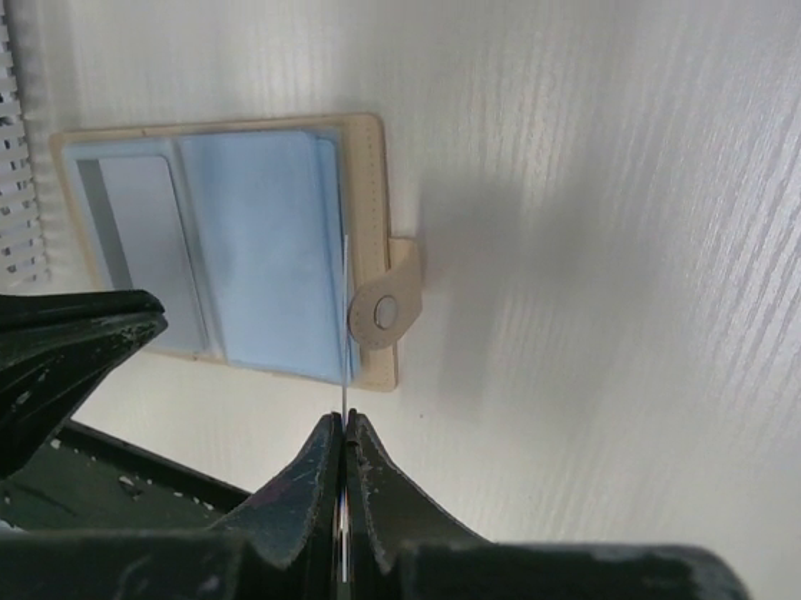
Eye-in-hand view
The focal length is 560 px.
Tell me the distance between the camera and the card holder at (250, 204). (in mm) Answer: I'd estimate 214 mm.
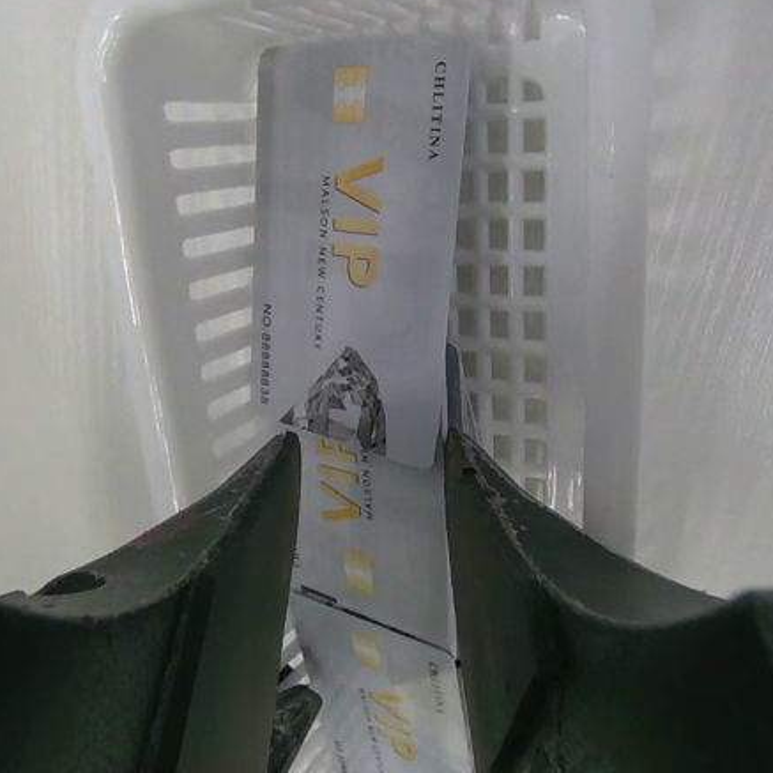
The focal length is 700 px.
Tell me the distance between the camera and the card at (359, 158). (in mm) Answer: I'd estimate 139 mm.
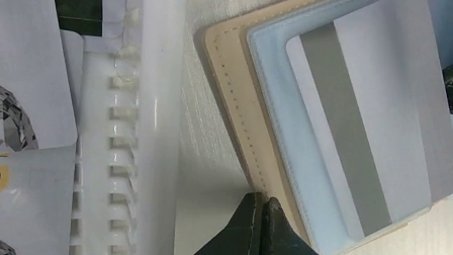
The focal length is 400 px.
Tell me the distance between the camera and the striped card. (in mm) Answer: I'd estimate 145 mm.
